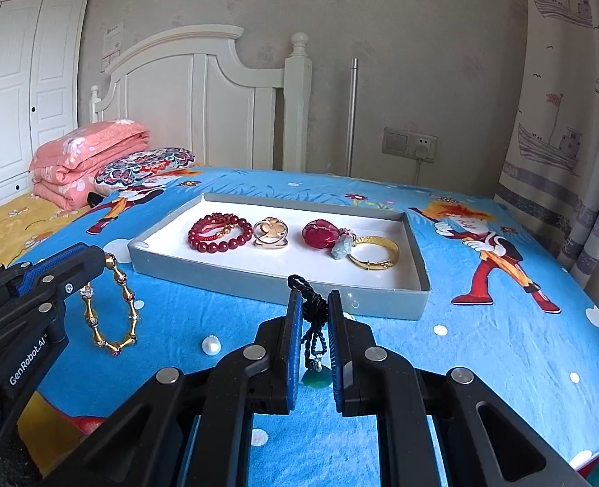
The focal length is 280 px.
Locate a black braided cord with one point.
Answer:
[314, 317]

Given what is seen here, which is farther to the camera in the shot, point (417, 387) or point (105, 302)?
point (105, 302)

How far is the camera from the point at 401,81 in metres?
0.72

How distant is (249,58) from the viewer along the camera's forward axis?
875 millimetres

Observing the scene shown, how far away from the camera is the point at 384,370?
64mm

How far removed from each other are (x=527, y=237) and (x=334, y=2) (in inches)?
35.66

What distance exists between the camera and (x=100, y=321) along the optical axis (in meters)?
0.20

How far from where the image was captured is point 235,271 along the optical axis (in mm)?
227

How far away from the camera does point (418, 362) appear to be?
0.588ft

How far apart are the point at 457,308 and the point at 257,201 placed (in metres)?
0.28

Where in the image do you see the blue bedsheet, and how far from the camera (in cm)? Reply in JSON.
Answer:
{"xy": [492, 362], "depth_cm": 16.7}

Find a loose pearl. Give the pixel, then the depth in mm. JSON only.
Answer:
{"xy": [211, 345], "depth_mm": 183}

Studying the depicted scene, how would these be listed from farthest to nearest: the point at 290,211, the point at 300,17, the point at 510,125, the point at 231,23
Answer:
the point at 231,23, the point at 300,17, the point at 510,125, the point at 290,211

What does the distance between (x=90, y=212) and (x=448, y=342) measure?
55.9 cm

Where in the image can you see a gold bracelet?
[109,307]

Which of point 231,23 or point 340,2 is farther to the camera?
point 231,23

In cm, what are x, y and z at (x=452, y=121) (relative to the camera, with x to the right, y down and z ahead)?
(47.3, -37.7, 71.2)

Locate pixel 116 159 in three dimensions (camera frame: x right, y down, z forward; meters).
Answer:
(-0.651, -0.285, 0.800)

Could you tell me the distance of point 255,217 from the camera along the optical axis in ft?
1.22

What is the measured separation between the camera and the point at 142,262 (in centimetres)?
25.1

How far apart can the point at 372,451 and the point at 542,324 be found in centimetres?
21.7
